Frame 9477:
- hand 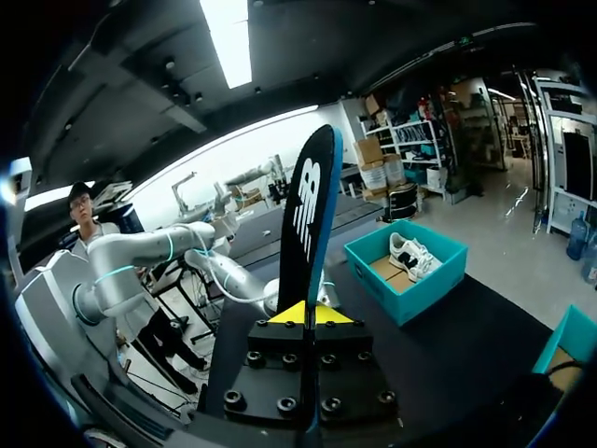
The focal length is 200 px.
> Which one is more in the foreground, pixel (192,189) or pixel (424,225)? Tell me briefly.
Closer: pixel (424,225)
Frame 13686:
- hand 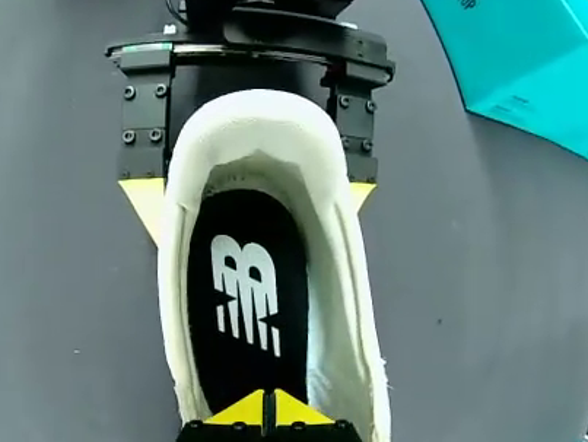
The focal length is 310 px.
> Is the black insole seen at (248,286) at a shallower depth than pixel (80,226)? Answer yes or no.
yes
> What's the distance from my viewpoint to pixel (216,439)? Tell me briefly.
I'd estimate 0.07 meters.
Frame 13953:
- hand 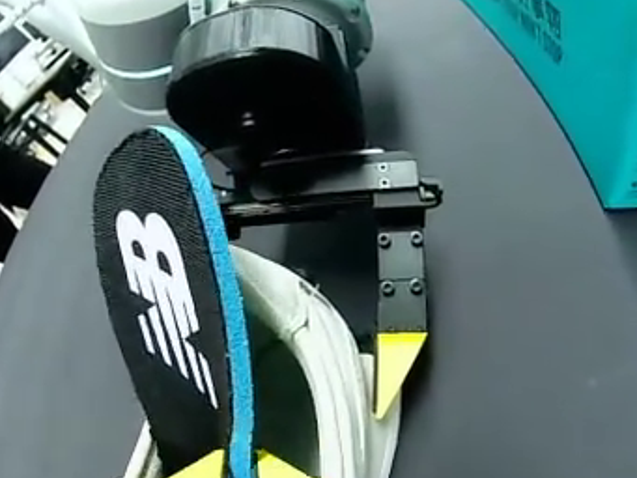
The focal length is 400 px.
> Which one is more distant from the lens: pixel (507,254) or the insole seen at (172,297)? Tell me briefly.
Pixel (507,254) is further.
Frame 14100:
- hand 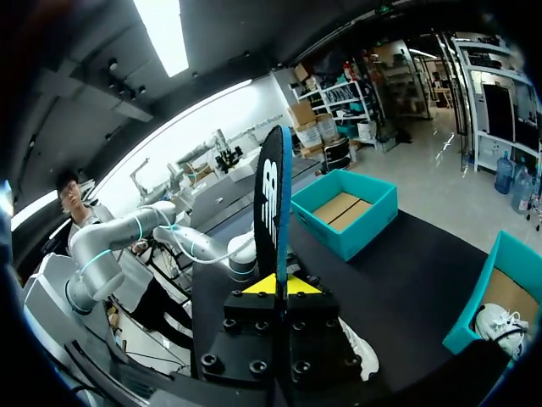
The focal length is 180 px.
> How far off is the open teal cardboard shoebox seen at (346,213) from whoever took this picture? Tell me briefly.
Maybe 0.76 meters.
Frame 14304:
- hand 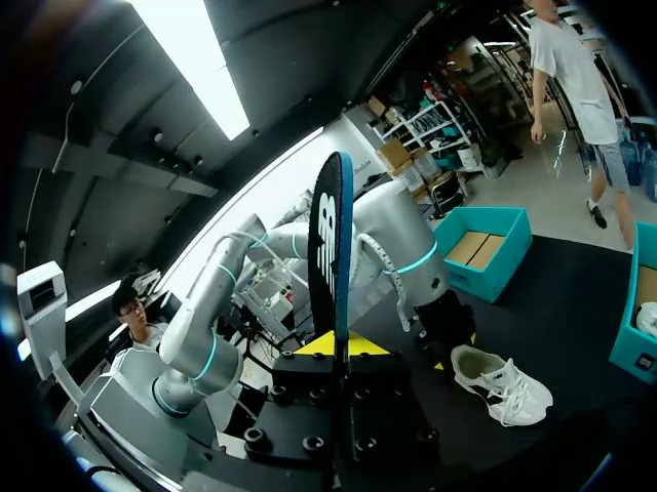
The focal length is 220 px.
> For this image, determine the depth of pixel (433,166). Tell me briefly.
Looks like 2.76 meters.
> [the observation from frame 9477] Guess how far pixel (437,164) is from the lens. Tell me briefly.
I'd say 2.81 meters.
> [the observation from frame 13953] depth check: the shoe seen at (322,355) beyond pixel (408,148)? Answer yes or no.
no
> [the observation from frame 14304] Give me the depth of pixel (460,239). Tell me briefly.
About 0.87 meters.
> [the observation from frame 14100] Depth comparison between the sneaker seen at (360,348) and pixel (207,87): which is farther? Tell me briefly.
The more distant is pixel (207,87).
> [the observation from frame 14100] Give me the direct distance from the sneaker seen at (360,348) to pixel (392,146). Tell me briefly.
Approximately 3.47 meters.
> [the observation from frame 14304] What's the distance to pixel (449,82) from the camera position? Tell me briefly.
2.07 meters, roughly.
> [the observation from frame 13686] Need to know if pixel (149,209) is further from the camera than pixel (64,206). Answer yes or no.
no
